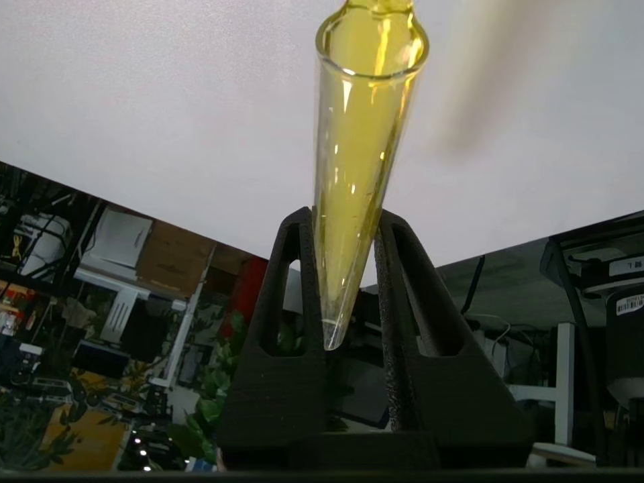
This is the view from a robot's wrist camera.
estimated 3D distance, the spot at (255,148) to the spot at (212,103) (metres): 0.042
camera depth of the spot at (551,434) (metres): 2.768
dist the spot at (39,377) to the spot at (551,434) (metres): 3.088
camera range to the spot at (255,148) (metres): 0.270
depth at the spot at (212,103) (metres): 0.237
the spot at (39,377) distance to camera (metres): 2.360
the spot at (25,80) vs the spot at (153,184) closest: spot at (25,80)
